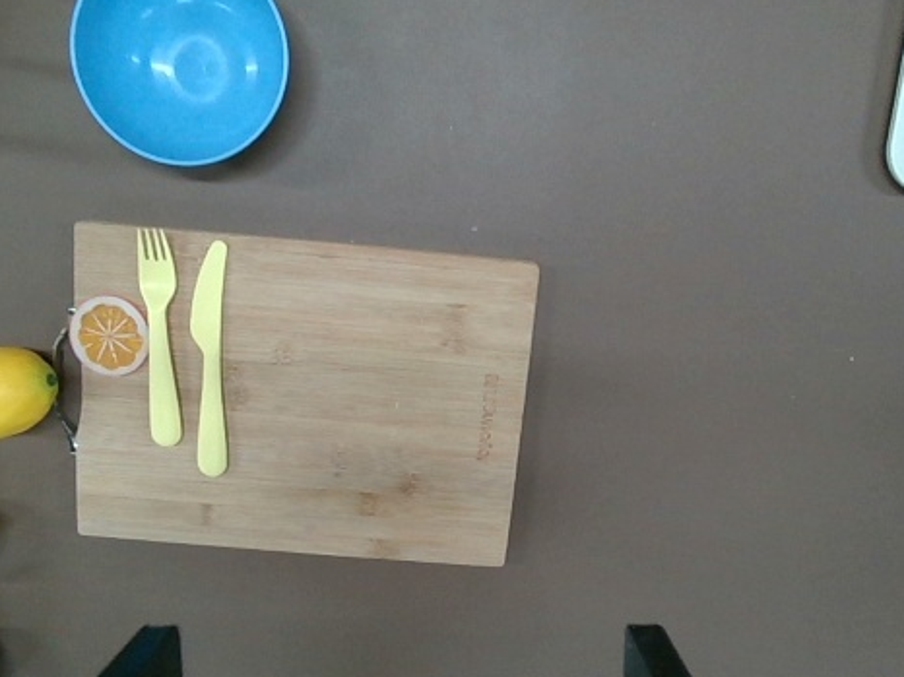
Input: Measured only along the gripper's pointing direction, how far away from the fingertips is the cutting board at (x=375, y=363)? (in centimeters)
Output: 38.9 centimeters
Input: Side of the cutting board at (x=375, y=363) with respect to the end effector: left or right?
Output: left
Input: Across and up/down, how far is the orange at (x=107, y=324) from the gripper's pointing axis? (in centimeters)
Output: left: 23.7 centimeters, up: 5.3 centimeters
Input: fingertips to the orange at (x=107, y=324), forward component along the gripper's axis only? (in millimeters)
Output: 376 millimeters
